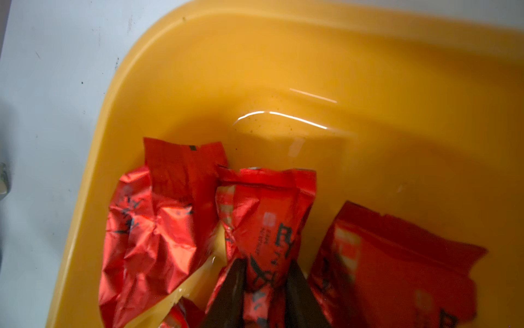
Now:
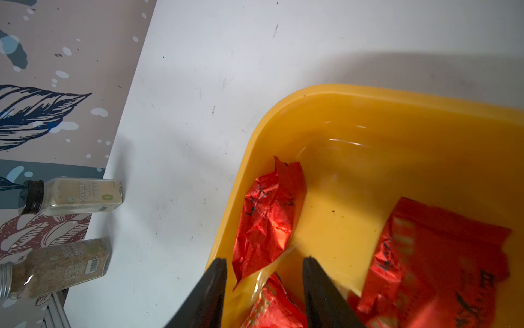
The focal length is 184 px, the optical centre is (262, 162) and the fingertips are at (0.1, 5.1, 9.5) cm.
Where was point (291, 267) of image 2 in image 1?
[212, 283]
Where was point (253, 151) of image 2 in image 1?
[108, 129]
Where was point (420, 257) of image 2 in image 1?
[364, 288]
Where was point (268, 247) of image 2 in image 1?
[161, 275]
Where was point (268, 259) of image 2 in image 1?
[162, 291]
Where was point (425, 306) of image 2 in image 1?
out of view
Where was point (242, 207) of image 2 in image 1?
[106, 222]
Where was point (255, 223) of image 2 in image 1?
[139, 243]
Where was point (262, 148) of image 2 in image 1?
[135, 121]
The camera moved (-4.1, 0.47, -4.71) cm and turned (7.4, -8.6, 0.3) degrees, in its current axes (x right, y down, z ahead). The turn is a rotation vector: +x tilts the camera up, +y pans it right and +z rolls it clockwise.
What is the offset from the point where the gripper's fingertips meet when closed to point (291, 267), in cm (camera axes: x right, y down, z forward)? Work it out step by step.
Same point in image 1: (212, 283)
Lens distortion: small
With the camera's turn undone = (212, 283) rotated by (-7.4, 8.6, -0.3) degrees = (238, 316)
Parallax in x = 238 − 291 = -53 px
Pixels from centre = 238 − 262 = -24 px
Depth = (focal length × move right − pixels from centre × move ahead) ÷ parallax = (184 × (-4.1) − (-24) × (-4.71)) ÷ (-53) = (-754.4 − 113.04) ÷ (-53) = -867.44 ÷ (-53) = 16.4 cm
Right of the camera ≈ 2.6 cm
Down from the camera ≈ 8.8 cm
From the fingertips = (right, down, depth) − fingertips = (2.6, 8.8, 16.4) − (0.1, 5.1, 9.5) = (2.5, 3.7, 6.9) cm
Would closing now pinch that exact spot? no
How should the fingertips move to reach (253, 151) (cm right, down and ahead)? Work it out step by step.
Same point in image 1: (108, 129)
Lens distortion: small
With the camera's turn undone = (108, 129) rotated by (-7.4, 8.6, -0.3) degrees = (152, 156)
Parallax in x = 152 − 253 = -101 px
Pixels from centre = 152 − 262 = -110 px
Depth = (focal length × move right − pixels from centre × move ahead) ÷ parallax = (184 × (-4.1) − (-110) × (-4.71)) ÷ (-101) = (-754.4 − 518.1) ÷ (-101) = -1272.5 ÷ (-101) = 12.6 cm
Right of the camera = (x − centre x) × depth ÷ focal length = (253 − 262) × 12.6 ÷ 184 = -0.6 cm
Down from the camera = (y − centre y) × depth ÷ focal length = (151 − 162) × 12.6 ÷ 184 = -0.8 cm
From the fingertips = (right, down, depth) − fingertips = (-0.6, -0.8, 12.6) − (0.1, 5.1, 9.5) = (-0.7, -5.9, 3.1) cm
Would closing now pinch that exact spot? no
